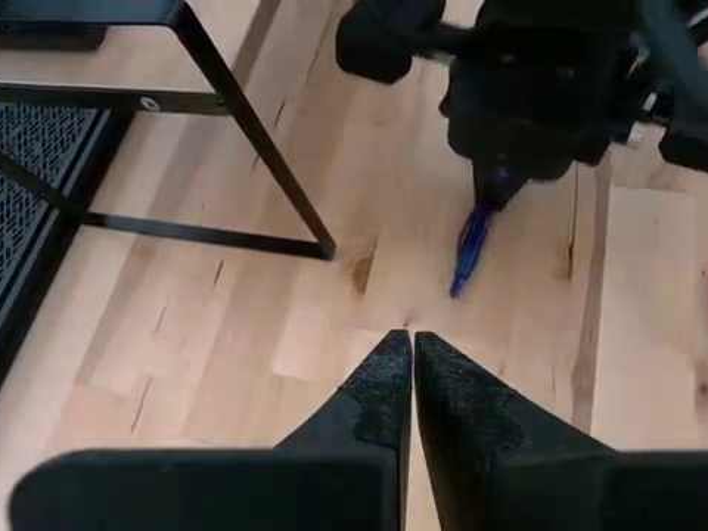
Tell me how far into the scene the point at (280, 239) sits, measured from the camera. I need it in meters.
Answer:
0.316 m.
The point at (14, 267) — depth in meters?
Answer:
0.337 m.
Which is nearer to us in this shot, the point at (626, 320) or the point at (196, 257)?
Answer:
The point at (626, 320) is closer.
How far from the camera would you say the point at (497, 192) is in meters?
Answer:
0.272 m or so.
Which one is less deep in the scene, the point at (158, 235) or the point at (455, 403)?
Answer:
The point at (455, 403) sits closer.
How far is the point at (626, 320) to the point at (14, 267) in meters?
Answer:
Looks like 0.392 m.
